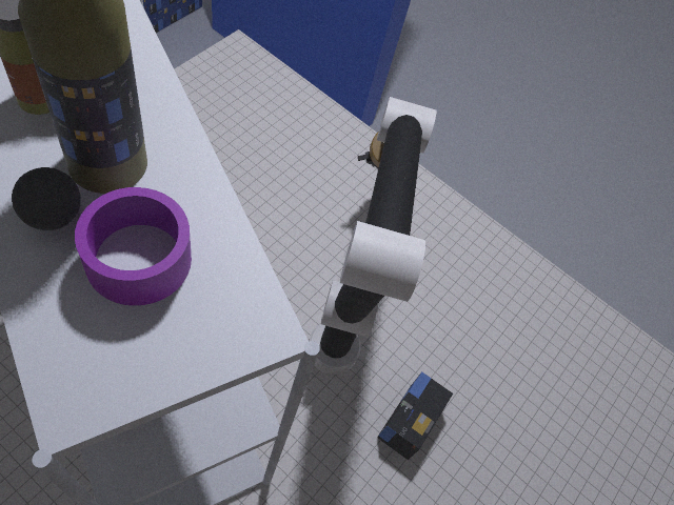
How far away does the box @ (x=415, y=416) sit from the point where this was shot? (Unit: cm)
109.8

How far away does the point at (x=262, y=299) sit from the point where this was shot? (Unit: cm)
58.6

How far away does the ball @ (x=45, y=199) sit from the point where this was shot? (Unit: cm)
54.4

